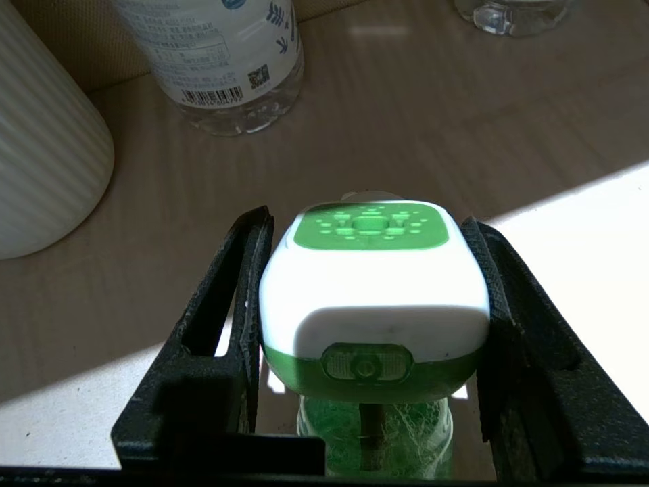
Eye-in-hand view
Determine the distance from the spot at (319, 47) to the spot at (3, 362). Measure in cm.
21.2cm

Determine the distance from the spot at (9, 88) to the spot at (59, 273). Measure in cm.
8.3cm

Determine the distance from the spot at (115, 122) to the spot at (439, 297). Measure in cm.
21.2cm

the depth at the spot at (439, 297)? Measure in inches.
3.0in

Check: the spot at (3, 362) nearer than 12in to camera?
yes

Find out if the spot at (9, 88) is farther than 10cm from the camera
yes

